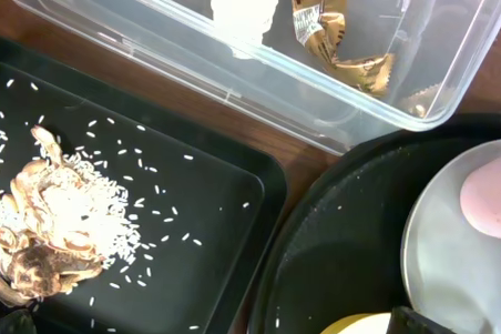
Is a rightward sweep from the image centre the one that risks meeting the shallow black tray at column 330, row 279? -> yes
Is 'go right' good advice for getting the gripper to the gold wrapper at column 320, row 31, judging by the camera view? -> yes
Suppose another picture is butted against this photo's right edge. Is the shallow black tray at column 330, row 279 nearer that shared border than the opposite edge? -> yes
